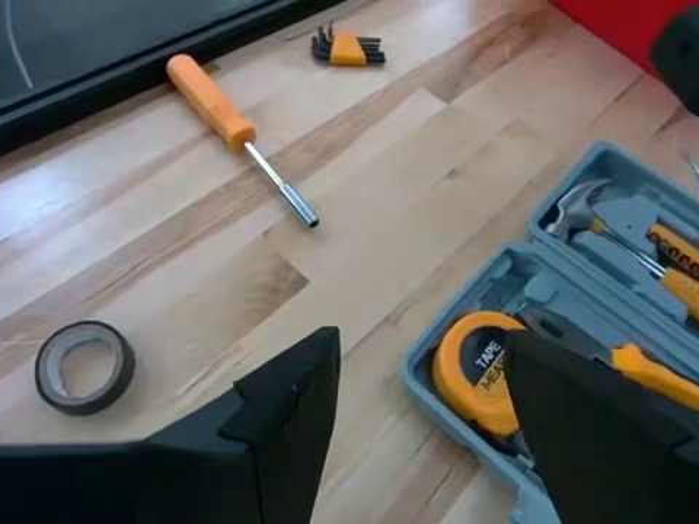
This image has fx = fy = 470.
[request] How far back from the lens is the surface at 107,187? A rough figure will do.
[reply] The surface at 107,187 sits about 12 in away.
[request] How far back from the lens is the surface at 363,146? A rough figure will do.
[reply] The surface at 363,146 sits about 14 in away.
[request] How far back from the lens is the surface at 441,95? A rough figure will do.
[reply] The surface at 441,95 sits about 15 in away.
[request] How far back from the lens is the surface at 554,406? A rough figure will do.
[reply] The surface at 554,406 sits about 3 in away.
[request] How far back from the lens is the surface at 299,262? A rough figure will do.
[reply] The surface at 299,262 sits about 12 in away.
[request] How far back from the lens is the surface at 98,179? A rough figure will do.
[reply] The surface at 98,179 sits about 12 in away.
